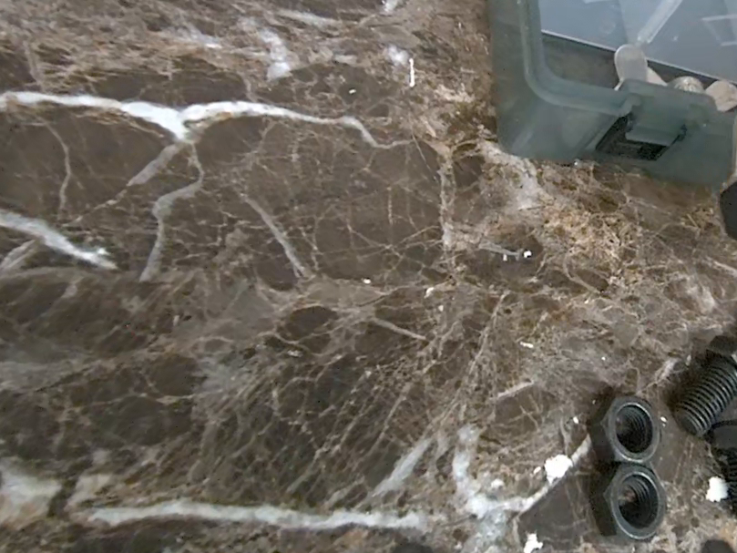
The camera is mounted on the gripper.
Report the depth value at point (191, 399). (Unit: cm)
about 18.8 centimeters
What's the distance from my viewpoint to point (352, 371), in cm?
about 19.6 centimeters
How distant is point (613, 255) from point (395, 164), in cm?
about 8.9 centimeters
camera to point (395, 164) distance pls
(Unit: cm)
about 22.3 centimeters
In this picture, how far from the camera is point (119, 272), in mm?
about 197 millimeters
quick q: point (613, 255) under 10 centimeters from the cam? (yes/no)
no
